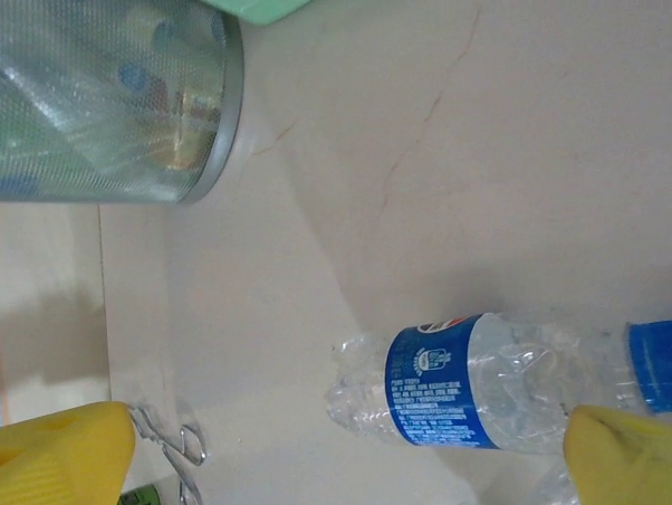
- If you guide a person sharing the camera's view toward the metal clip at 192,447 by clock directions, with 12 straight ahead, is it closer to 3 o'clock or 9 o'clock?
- 9 o'clock
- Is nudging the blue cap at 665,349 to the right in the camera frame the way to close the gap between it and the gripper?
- No
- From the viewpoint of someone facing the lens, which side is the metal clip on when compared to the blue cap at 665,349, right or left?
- Right
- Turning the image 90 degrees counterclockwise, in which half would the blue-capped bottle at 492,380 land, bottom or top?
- Top
